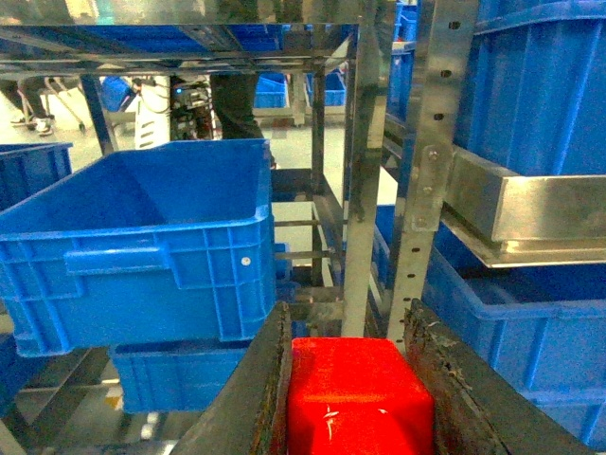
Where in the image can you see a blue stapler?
The camera can't see the blue stapler from here.
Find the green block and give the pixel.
I can't see the green block here.
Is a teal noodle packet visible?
Nope
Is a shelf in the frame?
Yep
